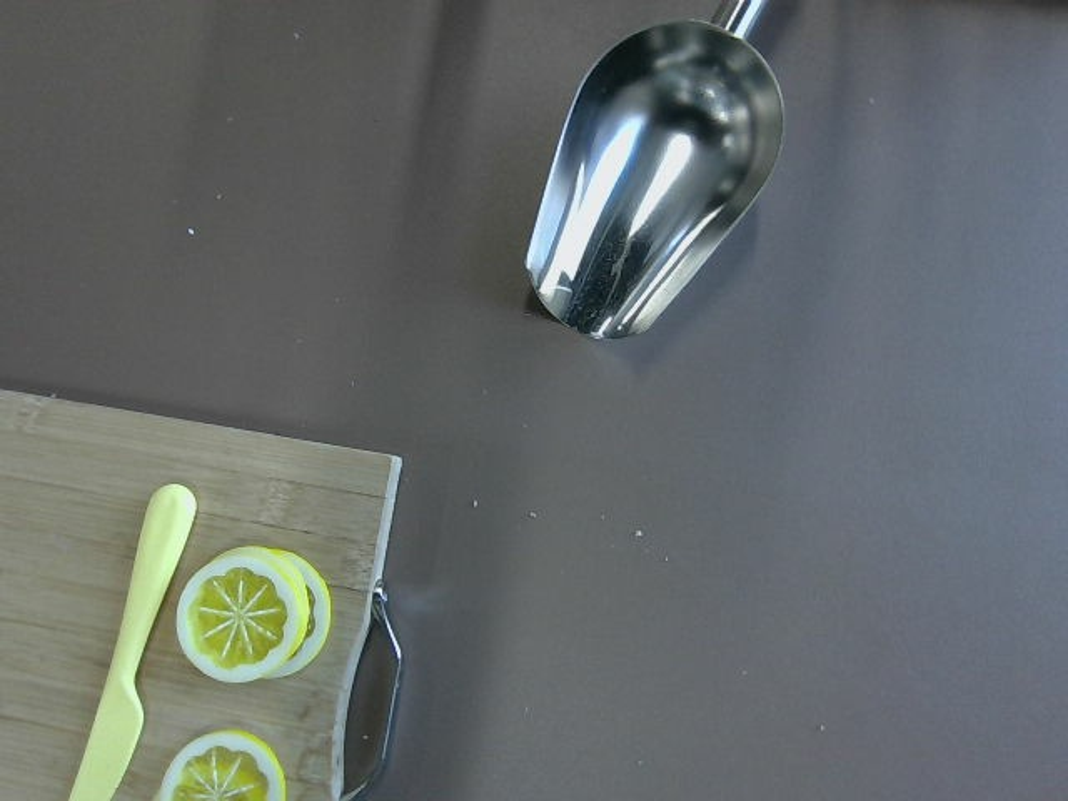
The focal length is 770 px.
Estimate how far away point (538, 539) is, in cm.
37.7
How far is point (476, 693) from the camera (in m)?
0.37
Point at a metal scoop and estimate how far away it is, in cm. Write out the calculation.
Position in the image: (673, 129)
Edges: (542, 299), (746, 42)
Size in pixels = √((746 − 542)² + (299 − 42)²) = 328 px
Physical size ≈ 14.8 cm
Distance = focal length × physical size ÷ size in pixels = 770 × 14.8 ÷ 328 = 34.7 cm
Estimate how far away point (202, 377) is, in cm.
39.5
